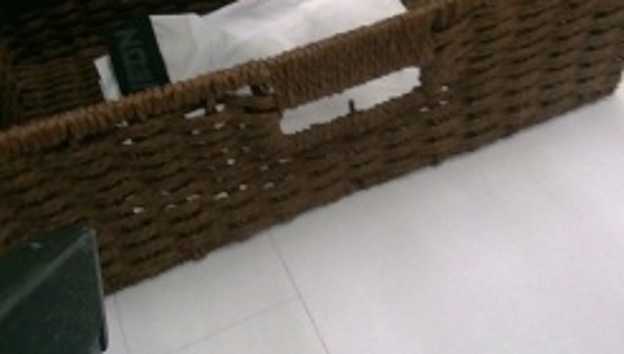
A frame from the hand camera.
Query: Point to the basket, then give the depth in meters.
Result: (357, 147), 0.305 m
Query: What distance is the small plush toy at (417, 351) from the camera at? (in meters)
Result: not visible
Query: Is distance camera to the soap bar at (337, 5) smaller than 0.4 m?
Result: no soap bar in this image
